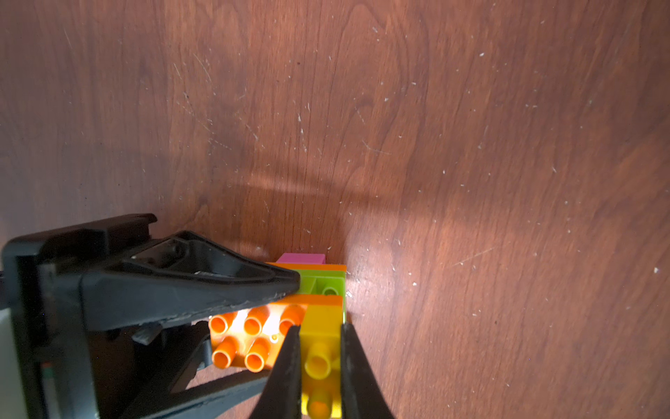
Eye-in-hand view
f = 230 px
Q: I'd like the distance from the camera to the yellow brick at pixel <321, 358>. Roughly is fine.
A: 75 millimetres
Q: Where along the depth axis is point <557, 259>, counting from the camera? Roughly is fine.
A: 145 millimetres
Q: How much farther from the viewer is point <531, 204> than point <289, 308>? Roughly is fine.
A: 29 millimetres
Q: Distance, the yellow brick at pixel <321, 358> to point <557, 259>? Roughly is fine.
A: 162 millimetres
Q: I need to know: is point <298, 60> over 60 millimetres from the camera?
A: Yes
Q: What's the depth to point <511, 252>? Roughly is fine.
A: 148 millimetres
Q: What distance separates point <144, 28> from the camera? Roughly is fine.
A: 156 millimetres
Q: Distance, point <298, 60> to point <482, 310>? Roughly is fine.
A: 194 millimetres
